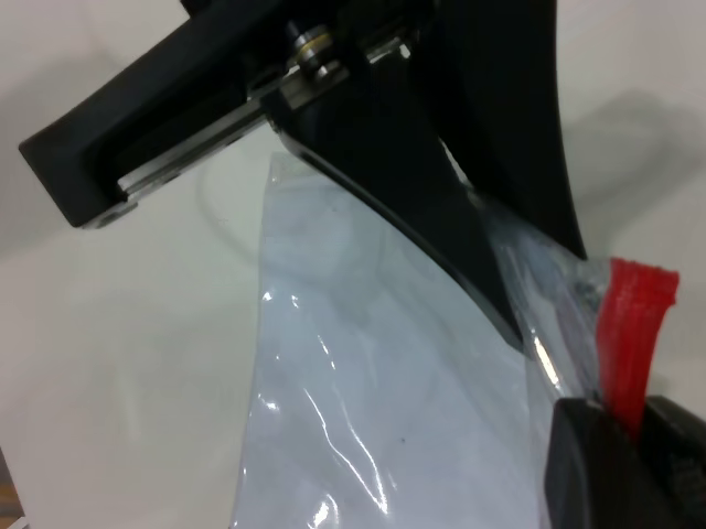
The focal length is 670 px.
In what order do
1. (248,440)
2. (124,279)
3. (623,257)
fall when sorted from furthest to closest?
(124,279) > (248,440) > (623,257)

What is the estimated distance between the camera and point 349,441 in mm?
265

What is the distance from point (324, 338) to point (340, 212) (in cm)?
5.6

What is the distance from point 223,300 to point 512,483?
0.489ft

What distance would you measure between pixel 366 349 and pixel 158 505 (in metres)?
0.119

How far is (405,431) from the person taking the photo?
258mm

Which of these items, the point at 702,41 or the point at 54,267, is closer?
the point at 702,41

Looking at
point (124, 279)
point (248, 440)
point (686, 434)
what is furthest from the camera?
point (124, 279)

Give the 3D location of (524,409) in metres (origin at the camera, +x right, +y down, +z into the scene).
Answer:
(0.064, 0.050, 0.243)

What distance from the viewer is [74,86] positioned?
38.3 centimetres

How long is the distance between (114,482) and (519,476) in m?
0.184

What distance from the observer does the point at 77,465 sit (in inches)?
12.64

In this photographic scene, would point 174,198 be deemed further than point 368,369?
Yes

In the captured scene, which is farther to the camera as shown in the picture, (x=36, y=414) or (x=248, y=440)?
(x=36, y=414)

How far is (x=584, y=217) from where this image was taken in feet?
0.835

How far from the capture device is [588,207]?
0.254m

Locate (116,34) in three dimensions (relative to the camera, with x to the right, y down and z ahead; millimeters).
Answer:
(-129, -132, 380)

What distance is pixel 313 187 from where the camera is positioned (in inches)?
11.89

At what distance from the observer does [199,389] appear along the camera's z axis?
1.000ft

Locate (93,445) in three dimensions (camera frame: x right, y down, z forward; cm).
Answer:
(-12.0, 8.3, 32.0)

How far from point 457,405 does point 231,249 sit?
0.129 meters

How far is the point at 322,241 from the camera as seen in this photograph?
0.291 metres

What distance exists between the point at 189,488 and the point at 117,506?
39 millimetres
